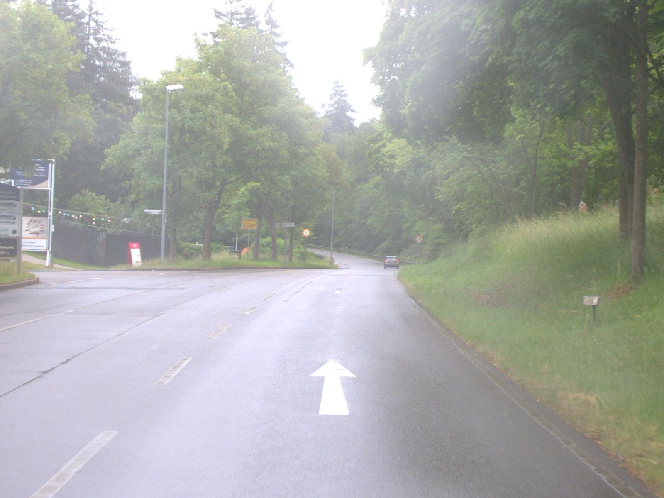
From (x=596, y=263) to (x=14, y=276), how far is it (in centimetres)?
1502

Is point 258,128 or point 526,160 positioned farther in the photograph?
point 258,128

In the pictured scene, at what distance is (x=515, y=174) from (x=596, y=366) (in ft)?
154

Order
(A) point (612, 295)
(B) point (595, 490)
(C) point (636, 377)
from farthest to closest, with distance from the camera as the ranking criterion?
(A) point (612, 295)
(C) point (636, 377)
(B) point (595, 490)

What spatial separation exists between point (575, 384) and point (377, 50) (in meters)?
20.9

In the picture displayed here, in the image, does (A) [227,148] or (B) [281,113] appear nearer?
(A) [227,148]

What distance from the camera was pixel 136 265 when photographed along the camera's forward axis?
211ft

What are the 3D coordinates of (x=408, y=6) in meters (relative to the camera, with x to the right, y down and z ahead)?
(1.65, -5.20, 30.71)

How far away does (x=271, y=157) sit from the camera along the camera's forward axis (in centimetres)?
7711

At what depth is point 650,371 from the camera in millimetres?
14697

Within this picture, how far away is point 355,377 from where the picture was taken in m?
14.7

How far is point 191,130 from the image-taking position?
70284 millimetres

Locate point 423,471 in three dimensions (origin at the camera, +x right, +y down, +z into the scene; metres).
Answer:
(0.58, 1.40, 9.03)

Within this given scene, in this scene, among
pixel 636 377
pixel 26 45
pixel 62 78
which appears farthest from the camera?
pixel 62 78

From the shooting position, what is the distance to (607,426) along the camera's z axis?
1119 centimetres

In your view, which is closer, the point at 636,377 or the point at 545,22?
the point at 636,377

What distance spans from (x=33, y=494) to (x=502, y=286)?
32.7m

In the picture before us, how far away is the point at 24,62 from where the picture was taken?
38329 millimetres

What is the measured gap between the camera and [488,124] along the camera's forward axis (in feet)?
114

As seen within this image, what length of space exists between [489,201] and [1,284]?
31.8 m

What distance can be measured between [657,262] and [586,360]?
29.4 feet

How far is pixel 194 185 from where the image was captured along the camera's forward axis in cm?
7224

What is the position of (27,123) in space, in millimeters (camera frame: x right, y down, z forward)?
(-8586, -3504, 39946)
